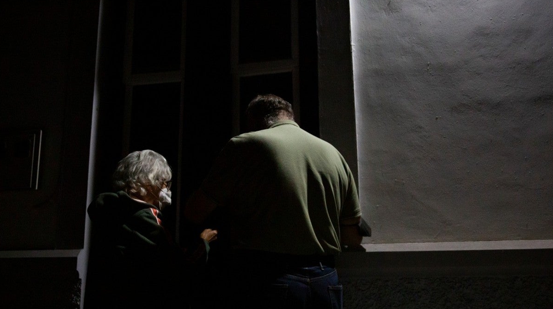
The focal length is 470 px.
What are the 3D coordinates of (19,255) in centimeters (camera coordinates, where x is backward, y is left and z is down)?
(-298, 163, 64)

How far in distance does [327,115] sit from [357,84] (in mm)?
284

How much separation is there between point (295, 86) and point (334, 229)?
4.20ft

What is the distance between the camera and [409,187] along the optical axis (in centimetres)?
280

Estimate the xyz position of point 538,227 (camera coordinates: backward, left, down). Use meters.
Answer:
(-2.68, -1.49, 0.42)

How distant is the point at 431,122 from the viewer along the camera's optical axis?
286 cm

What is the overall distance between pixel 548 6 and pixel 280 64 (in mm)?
1715

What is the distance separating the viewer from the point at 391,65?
2966mm

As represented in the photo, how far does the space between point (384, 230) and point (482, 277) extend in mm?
567

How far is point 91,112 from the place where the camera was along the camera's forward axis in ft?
10.3

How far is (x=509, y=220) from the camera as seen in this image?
2.70 m

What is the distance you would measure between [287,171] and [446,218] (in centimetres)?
119

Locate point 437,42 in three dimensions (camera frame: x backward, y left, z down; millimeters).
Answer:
(-2971, -1014, -706)

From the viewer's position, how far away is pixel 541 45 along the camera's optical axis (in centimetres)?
289

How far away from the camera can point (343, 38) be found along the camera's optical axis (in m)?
3.02

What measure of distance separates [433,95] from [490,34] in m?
0.54

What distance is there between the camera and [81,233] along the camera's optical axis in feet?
9.72

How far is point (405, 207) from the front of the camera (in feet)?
9.14
